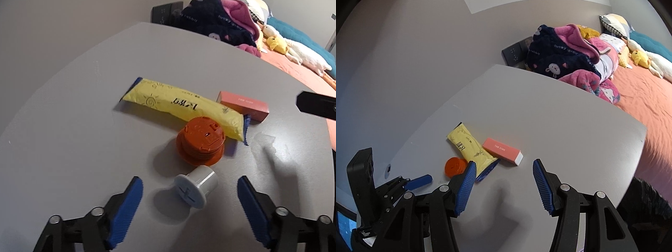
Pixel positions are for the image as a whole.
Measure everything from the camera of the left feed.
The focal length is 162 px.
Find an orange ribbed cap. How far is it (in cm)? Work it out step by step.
Location: (202, 140)
Edge pixels: (186, 161), (218, 123)
Span in the image = sqrt((218 - 186)^2 + (161 - 123)^2) = 50 px
Actual span: about 4.4 cm
Depth = focal length * actual span / span in the image = 162 * 4.4 / 50 = 14.3 cm
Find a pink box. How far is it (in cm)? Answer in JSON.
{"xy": [244, 105], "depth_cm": 17.9}
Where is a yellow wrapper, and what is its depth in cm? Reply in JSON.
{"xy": [179, 103], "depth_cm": 15.8}
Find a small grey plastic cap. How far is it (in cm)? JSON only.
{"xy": [196, 186], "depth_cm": 11.0}
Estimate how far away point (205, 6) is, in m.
0.361
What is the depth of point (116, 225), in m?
0.065
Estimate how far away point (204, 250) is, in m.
0.113
